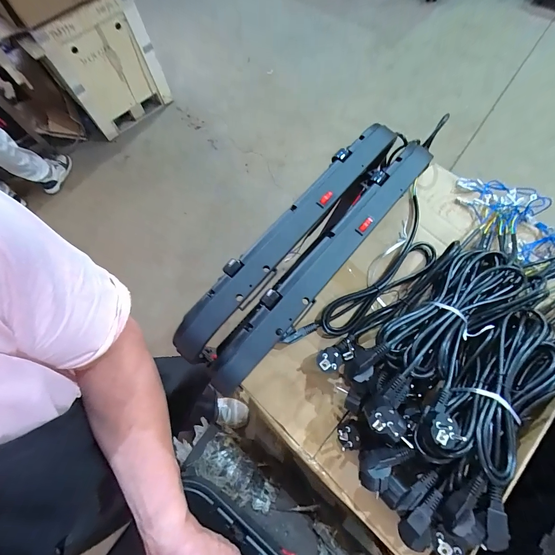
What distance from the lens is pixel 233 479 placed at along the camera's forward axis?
17.76 inches

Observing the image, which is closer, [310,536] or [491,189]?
[310,536]

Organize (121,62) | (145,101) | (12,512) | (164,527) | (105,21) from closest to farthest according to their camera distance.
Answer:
(12,512)
(164,527)
(105,21)
(121,62)
(145,101)

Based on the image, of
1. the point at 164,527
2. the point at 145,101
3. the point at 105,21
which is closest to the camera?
the point at 164,527

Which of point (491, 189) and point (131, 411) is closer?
point (131, 411)

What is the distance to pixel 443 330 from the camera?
40.1cm

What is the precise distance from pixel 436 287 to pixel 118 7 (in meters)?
2.20

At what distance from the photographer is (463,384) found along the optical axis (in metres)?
0.40

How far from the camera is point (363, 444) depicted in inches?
15.61

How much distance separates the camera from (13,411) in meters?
0.23

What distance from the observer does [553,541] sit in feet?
1.10

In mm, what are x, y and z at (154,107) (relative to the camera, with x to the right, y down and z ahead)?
(-810, -1124, 1942)

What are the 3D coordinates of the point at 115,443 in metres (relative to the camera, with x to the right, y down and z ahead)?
(-0.198, 0.202, 0.360)

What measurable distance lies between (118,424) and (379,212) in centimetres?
42.8

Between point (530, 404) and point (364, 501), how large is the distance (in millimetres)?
243

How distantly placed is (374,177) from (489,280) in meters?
0.23

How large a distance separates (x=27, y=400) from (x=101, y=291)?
0.11 metres

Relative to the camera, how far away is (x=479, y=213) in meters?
0.52

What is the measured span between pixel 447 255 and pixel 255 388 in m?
0.36

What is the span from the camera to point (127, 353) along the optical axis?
1.211ft

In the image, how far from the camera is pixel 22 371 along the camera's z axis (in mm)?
238

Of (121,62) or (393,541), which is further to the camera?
(121,62)

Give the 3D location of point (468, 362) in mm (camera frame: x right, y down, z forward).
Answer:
(269, 120, 414)
